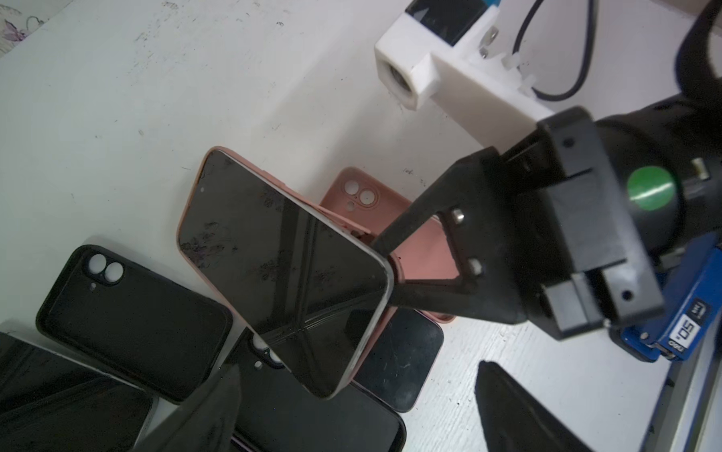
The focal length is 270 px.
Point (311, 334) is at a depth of one hundred twenty-nine millimetres.
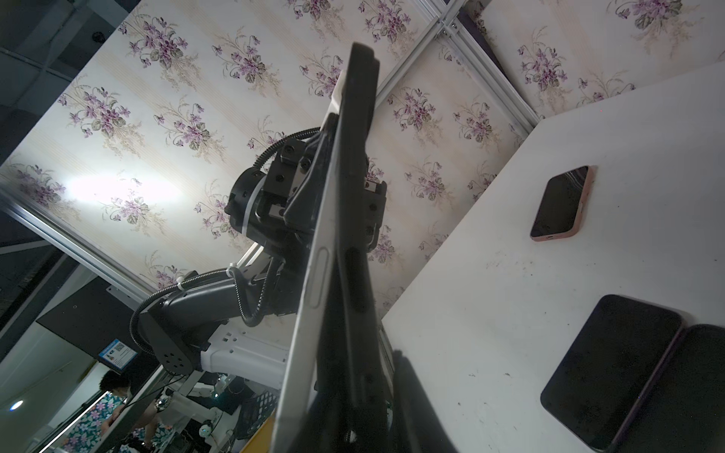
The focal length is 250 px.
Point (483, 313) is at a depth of four hundred forty-eight millimetres.
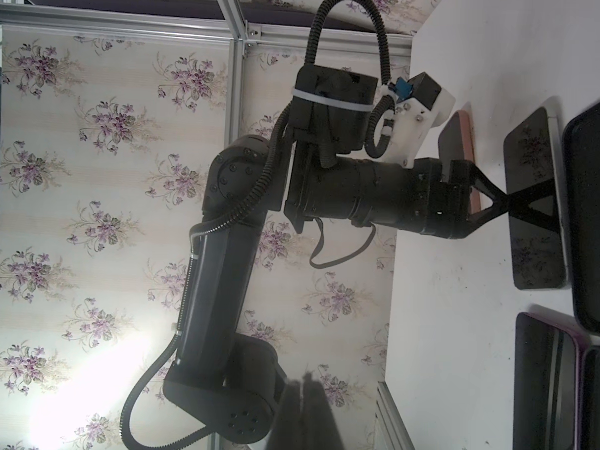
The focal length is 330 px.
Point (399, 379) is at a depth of six hundred sixty-five millimetres.
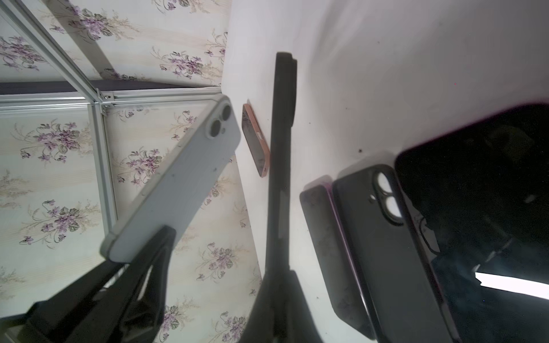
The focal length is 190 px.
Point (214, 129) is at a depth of one hundred seventy-three millimetres.
